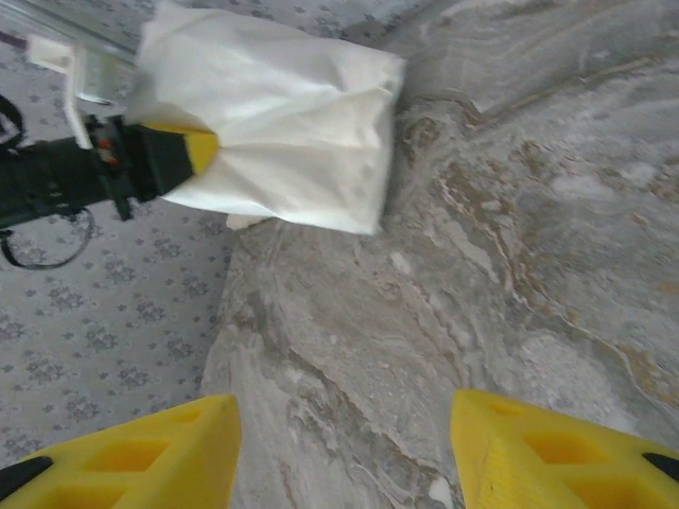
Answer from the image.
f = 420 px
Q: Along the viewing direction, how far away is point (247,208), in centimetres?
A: It's 37.9 centimetres away.
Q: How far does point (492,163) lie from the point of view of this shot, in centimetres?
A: Roughly 31.0 centimetres from the viewpoint.
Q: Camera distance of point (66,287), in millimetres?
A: Around 651 millimetres.
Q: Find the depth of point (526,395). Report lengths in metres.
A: About 0.248 metres from the camera.
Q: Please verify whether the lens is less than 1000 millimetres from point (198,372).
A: Yes
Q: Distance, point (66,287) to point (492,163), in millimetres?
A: My estimate is 658 millimetres.
